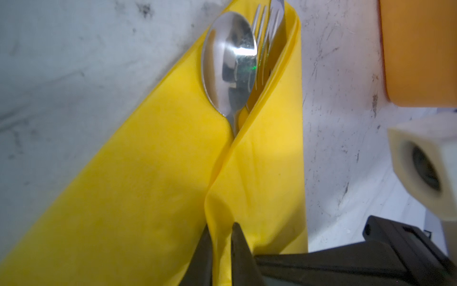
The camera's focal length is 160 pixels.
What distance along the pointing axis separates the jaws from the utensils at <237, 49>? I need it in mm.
31 mm
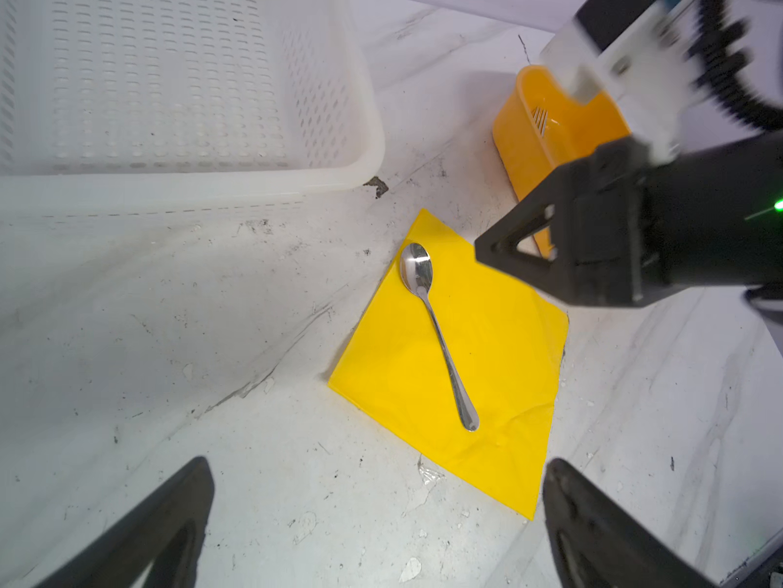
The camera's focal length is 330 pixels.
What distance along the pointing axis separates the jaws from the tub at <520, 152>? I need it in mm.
333 mm
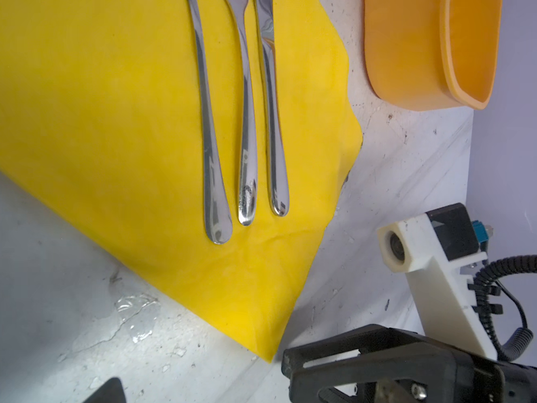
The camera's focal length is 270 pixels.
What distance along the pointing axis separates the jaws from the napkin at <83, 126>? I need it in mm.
55 mm
